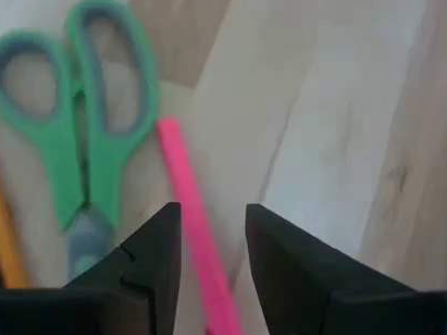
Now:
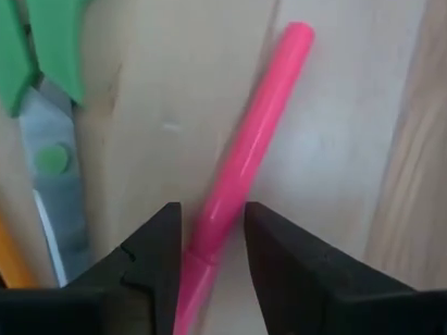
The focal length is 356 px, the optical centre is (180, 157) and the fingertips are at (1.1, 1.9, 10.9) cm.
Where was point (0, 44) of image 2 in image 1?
[65, 176]
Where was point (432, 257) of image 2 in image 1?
out of view
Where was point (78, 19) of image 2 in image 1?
[124, 166]
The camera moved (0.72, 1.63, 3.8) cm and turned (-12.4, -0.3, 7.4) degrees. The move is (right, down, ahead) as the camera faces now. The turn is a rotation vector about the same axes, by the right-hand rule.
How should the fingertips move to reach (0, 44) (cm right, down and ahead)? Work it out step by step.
In image 1: (65, 176)
Lens distortion: small
With the camera's turn undone = (65, 176) rotated by (12.4, 0.3, -7.4) degrees = (65, 113)
Shift in y = 113 − 44 = 69 px
Pixels from centre = 113 − 157 = -44 px
Depth = (focal length × move down − pixels from centre × move ahead) / shift = (356 × 1.63 − (-44) × 3.8) / 69 = (580.28 − (-167.2)) / 69 = 747.48 / 69 = 10.8 cm
Right of the camera = (x − centre x) × depth / focal length = (0 − 180) × 10.8 / 356 = -5.5 cm
Down from the camera = (y − centre y) × depth / focal length = (44 − 157) × 10.8 / 356 = -3.4 cm
From the fingertips = (right, down, depth) − fingertips = (-5.5, -3.4, 10.8) − (1.1, 1.9, 10.9) = (-6.6, -5.3, -0.1) cm
If I closed now, would that point be between the fingertips? no
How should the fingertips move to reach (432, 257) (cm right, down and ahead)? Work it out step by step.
In image 1: out of view, so can't triangulate
Estimated depth ≈ 10.9 cm
Right of the camera = (x − centre x) × depth / focal length = (432 − 180) × 10.9 / 356 = 7.7 cm
Down from the camera = (y − centre y) × depth / focal length = (257 − 157) × 10.9 / 356 = 3.1 cm
From the fingertips = (right, down, depth) − fingertips = (7.7, 3.1, 10.9) − (1.1, 1.9, 10.9) = (6.6, 1.2, 0.0) cm
If I closed now, would that point be between the fingertips? no
